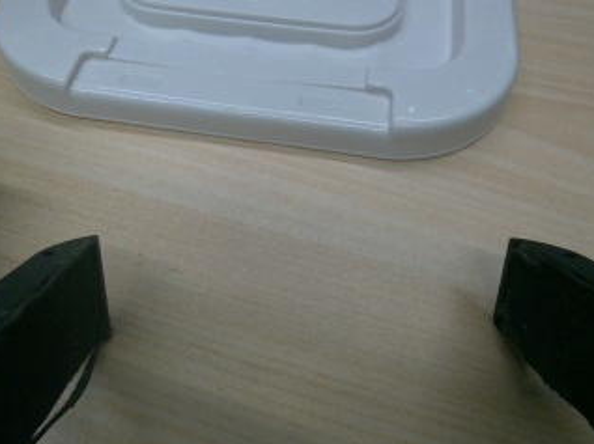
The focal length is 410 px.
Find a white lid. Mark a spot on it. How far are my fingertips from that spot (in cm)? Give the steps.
Where the fingertips would meet: pixel (296, 247), depth: about 11.2 cm
White lid: pixel (262, 64), depth: about 12.9 cm
Forward = object depth - fingertip depth = 12.9 - 11.2 = 1.7 cm
Right of the fingertips: about -0.9 cm
Down from the fingertips: about -5.7 cm
Straight-line distance = sqrt(forward^2 + right^2 + down^2) = sqrt(1.7^2 + (-0.9)^2 + (-5.7)^2) = 6.0 cm
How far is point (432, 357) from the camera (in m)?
0.093
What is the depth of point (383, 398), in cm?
8.9
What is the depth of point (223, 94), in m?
0.116
